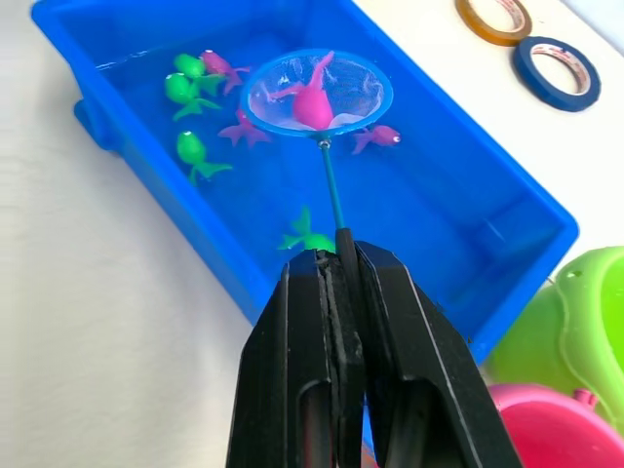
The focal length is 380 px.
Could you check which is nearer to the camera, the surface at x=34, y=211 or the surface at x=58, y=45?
the surface at x=58, y=45

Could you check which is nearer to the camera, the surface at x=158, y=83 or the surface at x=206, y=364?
the surface at x=206, y=364

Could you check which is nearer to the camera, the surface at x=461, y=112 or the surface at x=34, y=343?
the surface at x=34, y=343

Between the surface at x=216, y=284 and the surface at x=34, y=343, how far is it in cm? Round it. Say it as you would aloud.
ten centimetres

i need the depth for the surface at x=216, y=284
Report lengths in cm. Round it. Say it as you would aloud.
twenty-four centimetres

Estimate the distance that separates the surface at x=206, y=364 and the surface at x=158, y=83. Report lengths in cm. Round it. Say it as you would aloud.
nineteen centimetres

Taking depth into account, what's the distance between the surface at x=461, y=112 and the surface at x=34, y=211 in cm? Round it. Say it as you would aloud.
twenty-eight centimetres

